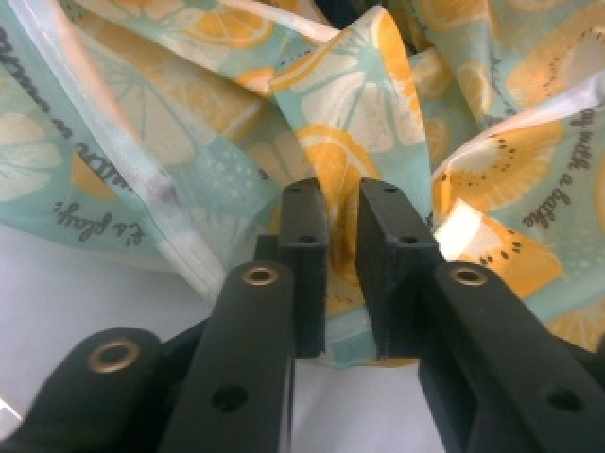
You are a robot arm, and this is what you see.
spatial distance the cloth at [101, 142] to the point at [51, 165]: 0.9 in
3D distance between the point at [137, 136] and the point at [312, 301]: 2.3 in
camera-nearest of the point at [312, 301] and the point at [51, 165]: the point at [312, 301]
the cloth at [101, 142] observed depth: 3.8 in
